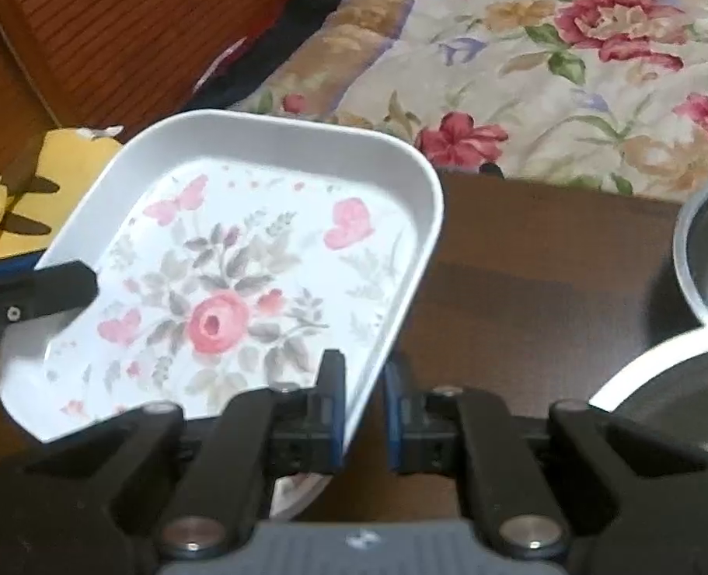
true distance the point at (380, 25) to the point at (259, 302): 965 millimetres
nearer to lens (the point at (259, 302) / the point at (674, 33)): the point at (259, 302)
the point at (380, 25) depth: 1006 millimetres
